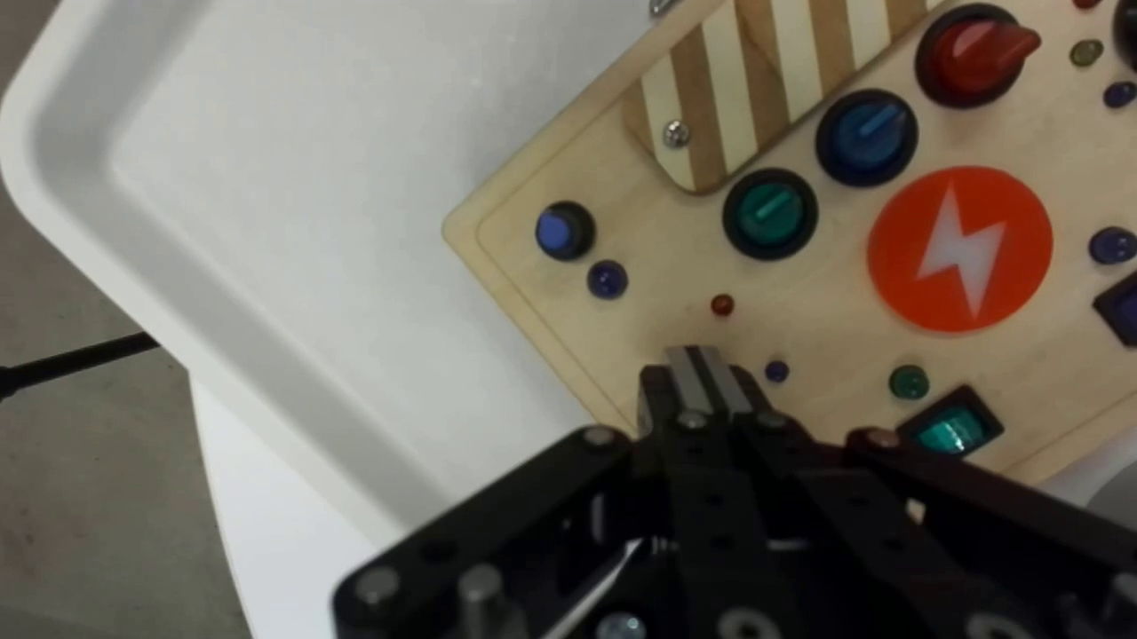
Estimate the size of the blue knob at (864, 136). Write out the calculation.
Actual size ≈ 2.1 cm
Opposite edges: (834, 105), (900, 172)
Size in pixels = √((900 − 834)² + (172 − 105)²) = 94 px
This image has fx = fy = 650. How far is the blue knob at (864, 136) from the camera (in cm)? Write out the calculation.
Depth = focal length × actual size / size in pixels = 650 × 2.1 / 94 = 14.5 cm
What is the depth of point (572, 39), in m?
0.19
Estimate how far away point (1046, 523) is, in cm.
10.0
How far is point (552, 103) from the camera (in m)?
0.19
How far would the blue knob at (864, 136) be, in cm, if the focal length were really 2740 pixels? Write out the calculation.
Depth = focal length × actual size / size in pixels = 2740 × 2.1 / 94 = 61.2 cm
